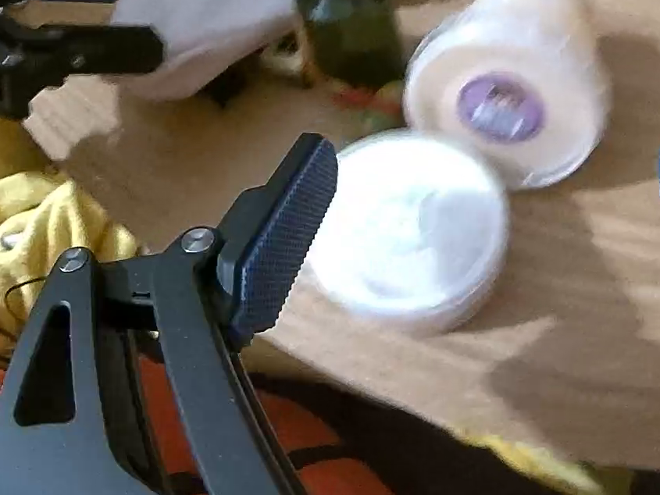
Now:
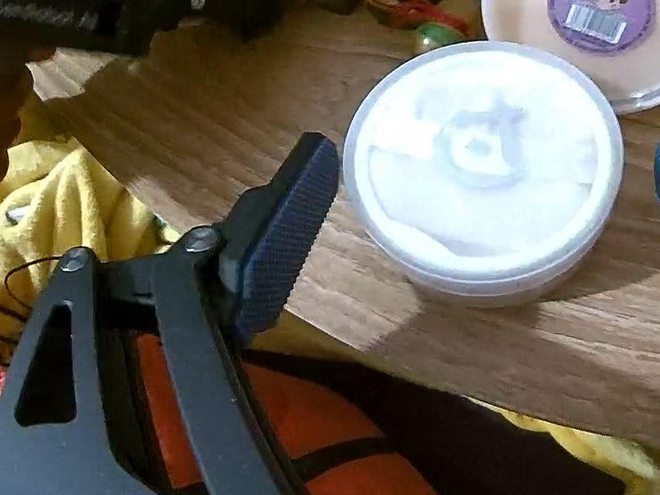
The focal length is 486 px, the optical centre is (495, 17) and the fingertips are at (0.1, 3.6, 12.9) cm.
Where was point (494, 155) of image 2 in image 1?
[411, 220]
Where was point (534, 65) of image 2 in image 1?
[445, 151]
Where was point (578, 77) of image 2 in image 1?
[479, 163]
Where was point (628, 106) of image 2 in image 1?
[520, 186]
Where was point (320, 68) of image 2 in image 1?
[283, 136]
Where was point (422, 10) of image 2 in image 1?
[365, 96]
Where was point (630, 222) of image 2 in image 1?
[526, 276]
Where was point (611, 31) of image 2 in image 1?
[509, 126]
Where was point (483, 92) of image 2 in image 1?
[404, 172]
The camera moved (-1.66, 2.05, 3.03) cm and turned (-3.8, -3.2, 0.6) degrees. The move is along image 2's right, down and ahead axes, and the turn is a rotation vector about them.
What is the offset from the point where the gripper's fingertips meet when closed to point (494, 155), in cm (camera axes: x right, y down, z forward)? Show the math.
In image 1: (411, 220)
Lens distortion: too large to triangulate
Depth ≈ 10.6 cm
Right of the camera = (x − centre x) × depth ÷ focal length = (494 − 495) × 10.6 ÷ 486 = 0.0 cm
Down from the camera = (y − centre y) × depth ÷ focal length = (155 − 17) × 10.6 ÷ 486 = 3.0 cm
From the fingertips = (right, down, depth) − fingertips = (0.0, 3.0, 10.6) − (0.1, 3.6, 12.9) = (-0.1, -0.6, -2.3) cm
Is that point where the fingertips would close? maybe
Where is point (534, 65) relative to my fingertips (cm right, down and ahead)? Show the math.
In image 1: (445, 151)
Lens distortion: small
Without the rotation = (445, 151) rotated by (3.8, 3.2, -0.6) degrees = (474, 117)
Disparity in x = 474 − 534 = -60 px
Pixels from centre = 474 − 495 = -21 px
Depth = (focal length × move right − pixels from centre × move ahead) ÷ disparity = (486 × (-1.66) − (-21) × 3.03) ÷ (-60) = (-806.76 − (-63.63)) ÷ (-60) = -743.13 ÷ (-60) = 12.4 cm
Right of the camera = (x − centre x) × depth ÷ focal length = (534 − 495) × 12.4 ÷ 486 = 1.0 cm
Down from the camera = (y − centre y) × depth ÷ focal length = (65 − 17) × 12.4 ÷ 486 = 1.2 cm
From the fingertips = (right, down, depth) − fingertips = (1.0, 1.2, 12.4) − (0.1, 3.6, 12.9) = (0.9, -2.4, -0.5) cm
Is that point where the fingertips would close? no
